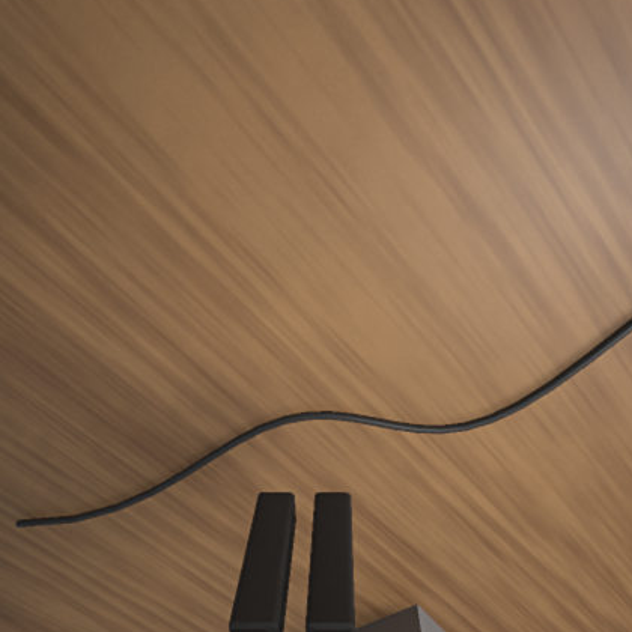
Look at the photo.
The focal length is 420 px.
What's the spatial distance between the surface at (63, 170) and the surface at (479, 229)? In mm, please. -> 132 mm
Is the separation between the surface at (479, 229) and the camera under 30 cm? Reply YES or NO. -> YES
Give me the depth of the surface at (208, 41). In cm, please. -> 12 cm
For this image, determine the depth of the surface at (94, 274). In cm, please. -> 15 cm
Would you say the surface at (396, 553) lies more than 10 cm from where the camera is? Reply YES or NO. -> YES
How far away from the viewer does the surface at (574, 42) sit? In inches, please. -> 4 in
